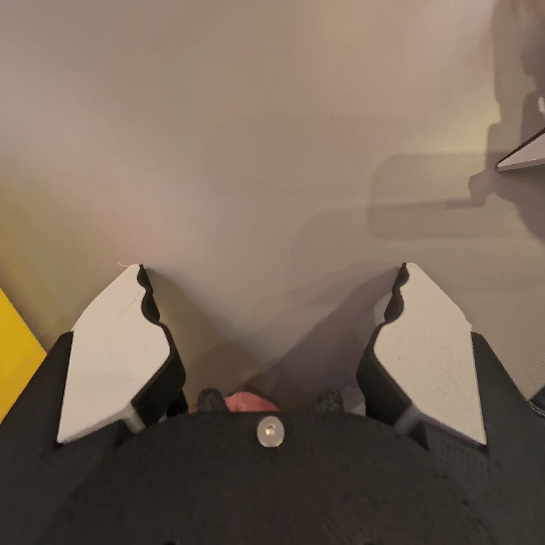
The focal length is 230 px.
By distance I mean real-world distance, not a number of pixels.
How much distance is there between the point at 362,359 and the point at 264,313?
2.54 inches

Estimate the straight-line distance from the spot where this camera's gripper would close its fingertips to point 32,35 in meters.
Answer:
0.207

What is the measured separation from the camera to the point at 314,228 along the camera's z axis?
0.440 feet

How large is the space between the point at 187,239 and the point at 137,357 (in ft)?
0.261

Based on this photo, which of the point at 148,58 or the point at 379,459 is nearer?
the point at 379,459

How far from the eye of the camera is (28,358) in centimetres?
11.2

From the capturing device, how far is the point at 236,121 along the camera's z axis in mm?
140

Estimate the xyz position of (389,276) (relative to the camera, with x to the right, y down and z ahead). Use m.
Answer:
(0.067, 0.002, 0.131)

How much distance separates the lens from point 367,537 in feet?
0.120

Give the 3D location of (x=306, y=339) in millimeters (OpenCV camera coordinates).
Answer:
(19, 37, 128)

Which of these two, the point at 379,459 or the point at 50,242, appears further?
the point at 50,242

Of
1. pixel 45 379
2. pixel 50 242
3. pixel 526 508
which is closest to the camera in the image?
pixel 526 508

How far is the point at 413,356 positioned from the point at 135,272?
0.115m

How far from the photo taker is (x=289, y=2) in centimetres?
14.7

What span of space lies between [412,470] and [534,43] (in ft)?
0.810

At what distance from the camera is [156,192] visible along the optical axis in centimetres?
13.6

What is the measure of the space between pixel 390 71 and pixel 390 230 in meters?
0.101

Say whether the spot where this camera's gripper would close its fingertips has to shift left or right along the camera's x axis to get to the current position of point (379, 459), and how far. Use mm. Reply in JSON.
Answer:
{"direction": "right", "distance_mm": 21}

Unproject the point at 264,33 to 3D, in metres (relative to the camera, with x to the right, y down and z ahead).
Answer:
(-0.005, -0.151, 0.145)

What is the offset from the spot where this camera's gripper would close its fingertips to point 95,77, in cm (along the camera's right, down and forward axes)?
(-11.1, -11.2, 0.0)

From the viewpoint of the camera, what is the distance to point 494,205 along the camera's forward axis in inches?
5.28

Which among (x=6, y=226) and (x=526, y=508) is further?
(x=6, y=226)

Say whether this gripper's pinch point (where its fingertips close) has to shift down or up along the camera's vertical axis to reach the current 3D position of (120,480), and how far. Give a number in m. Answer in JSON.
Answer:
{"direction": "down", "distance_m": 0.049}

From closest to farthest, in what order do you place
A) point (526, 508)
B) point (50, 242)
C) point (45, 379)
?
1. point (526, 508)
2. point (45, 379)
3. point (50, 242)

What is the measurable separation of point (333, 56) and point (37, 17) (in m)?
0.190

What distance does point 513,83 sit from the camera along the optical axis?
0.461 ft

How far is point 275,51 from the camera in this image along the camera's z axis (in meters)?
0.144
